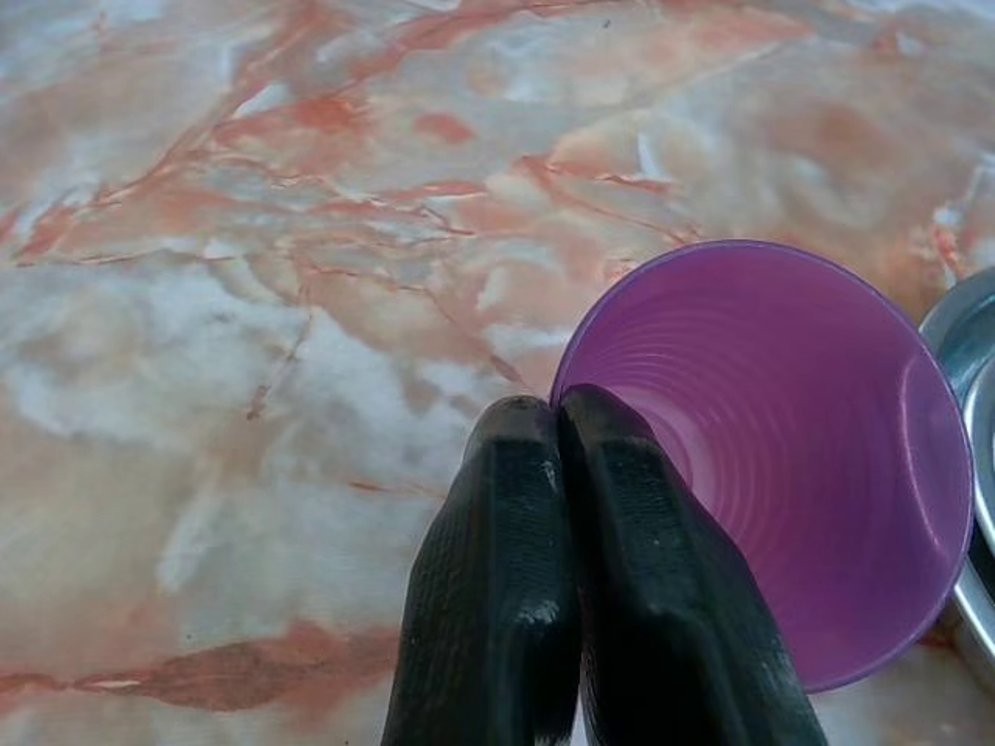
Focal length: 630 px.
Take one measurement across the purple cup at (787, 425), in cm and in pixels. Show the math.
Physical size ≈ 7.6 cm
Endpoints: (646, 264), (943, 603)
Apparent size = √((943 − 646)² + (603 − 264)²) = 451 px
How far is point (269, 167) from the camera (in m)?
0.26
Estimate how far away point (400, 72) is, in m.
0.30
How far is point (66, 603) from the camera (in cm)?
16.1
